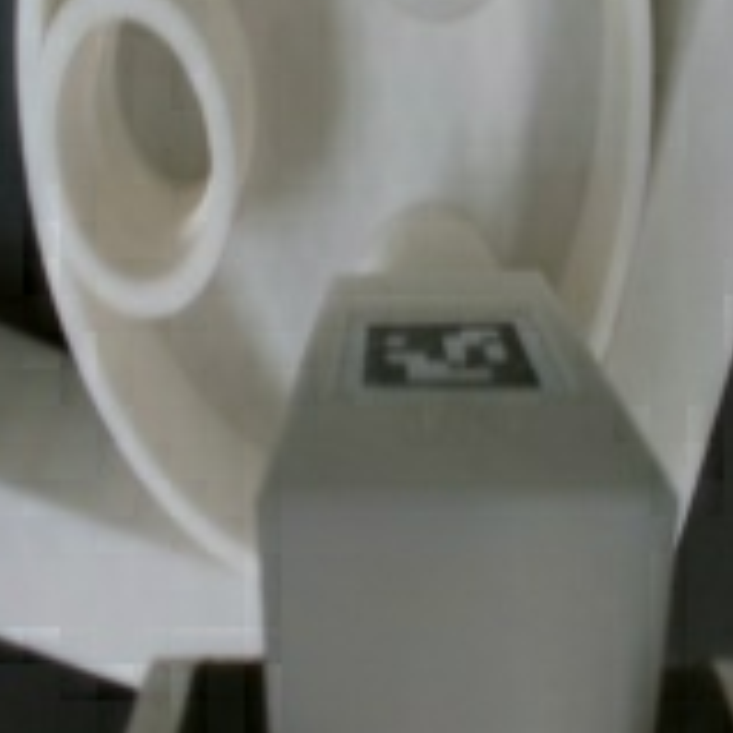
**Question:** Tell me the distance from the camera to point column 661, row 149. Tell me briefly.
**Answer:** Roughly 11.8 cm from the viewpoint.

**Question:** Report the depth value at point column 352, row 20. Answer in a sentence.
**Answer:** I'd say 13.6 cm.

**Question:** point column 546, row 80 further than 6 cm from cam
Answer yes or no.
**Answer:** yes

**Question:** Find the distance between point column 182, row 389 and the camera. Tell me briefly.
**Answer:** Estimated at 15.3 cm.

**Question:** Where along the depth axis is point column 412, row 647, counting from the camera? Tell me briefly.
**Answer:** 6.7 cm or so.

**Question:** What's the distance to point column 246, row 195 from the camera position? Tell me briefly.
**Answer:** Approximately 14.6 cm.

